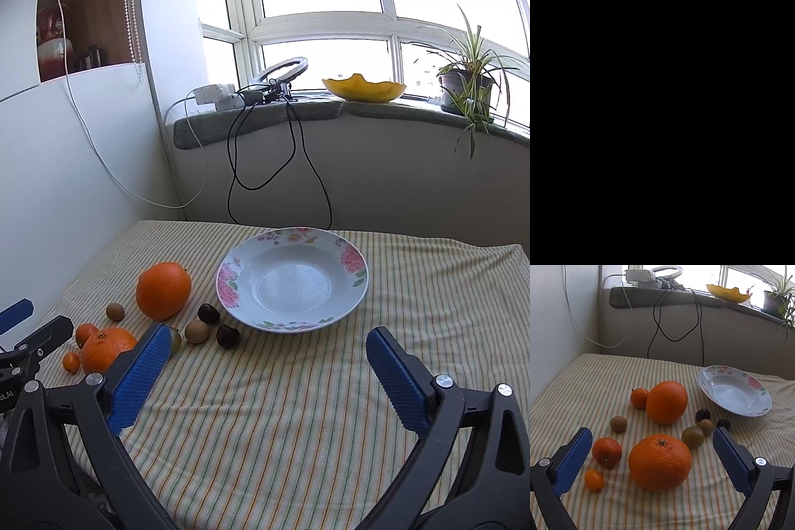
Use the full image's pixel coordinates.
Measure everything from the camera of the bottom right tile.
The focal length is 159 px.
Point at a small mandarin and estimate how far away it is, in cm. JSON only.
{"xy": [639, 397], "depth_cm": 26.7}
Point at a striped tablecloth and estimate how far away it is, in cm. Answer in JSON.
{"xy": [609, 377], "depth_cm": 34.8}
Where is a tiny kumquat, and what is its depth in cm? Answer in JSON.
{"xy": [594, 480], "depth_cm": 14.8}
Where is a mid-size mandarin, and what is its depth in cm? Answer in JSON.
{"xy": [606, 452], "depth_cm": 17.1}
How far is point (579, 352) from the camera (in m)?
0.44
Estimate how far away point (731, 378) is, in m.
0.36
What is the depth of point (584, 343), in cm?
46.5
